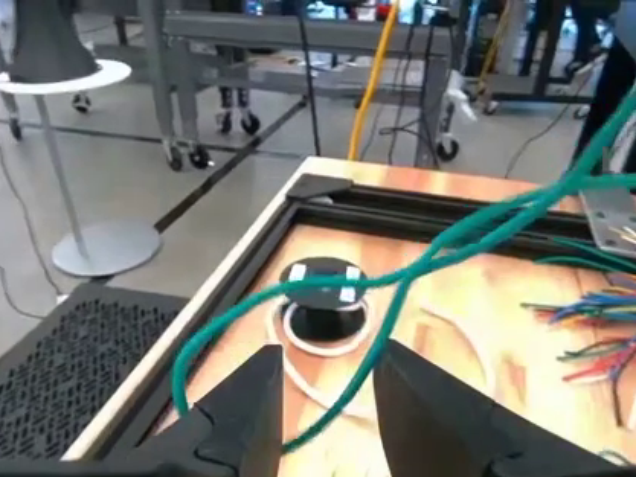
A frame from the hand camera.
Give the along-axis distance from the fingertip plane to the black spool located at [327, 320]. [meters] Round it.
0.26 metres in the pointing direction.
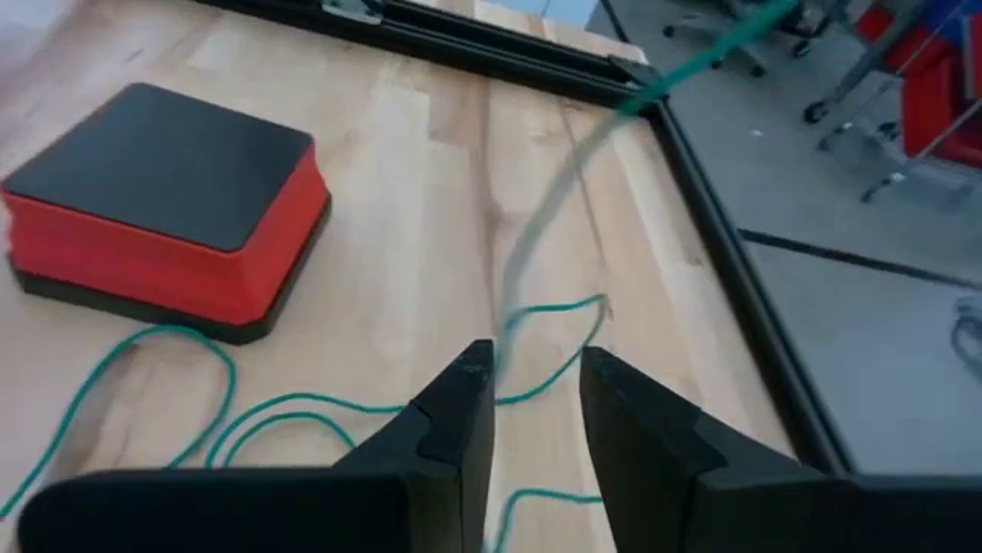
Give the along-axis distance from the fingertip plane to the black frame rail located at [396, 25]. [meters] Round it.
0.40 metres in the pointing direction.
